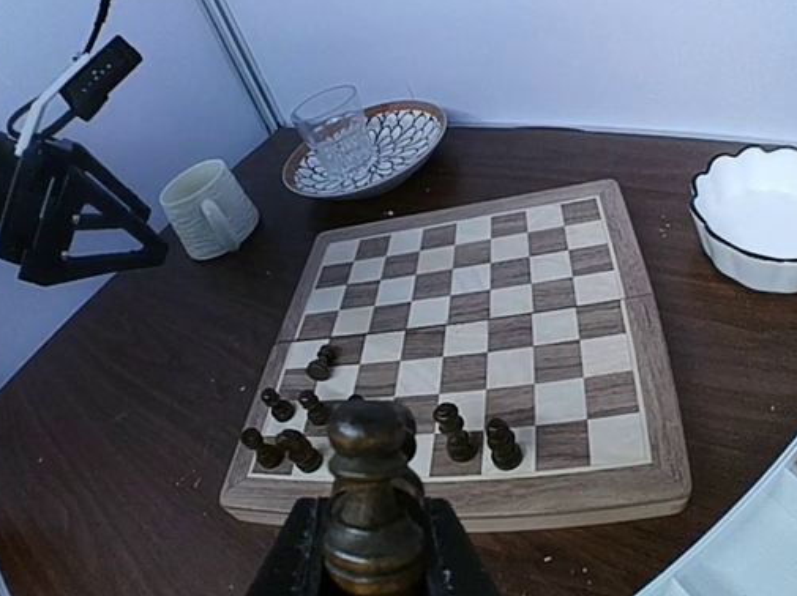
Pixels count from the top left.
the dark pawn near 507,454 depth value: 0.266m.
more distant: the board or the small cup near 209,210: The small cup.
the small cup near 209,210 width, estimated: 0.091m.
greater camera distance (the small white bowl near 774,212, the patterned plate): The patterned plate.
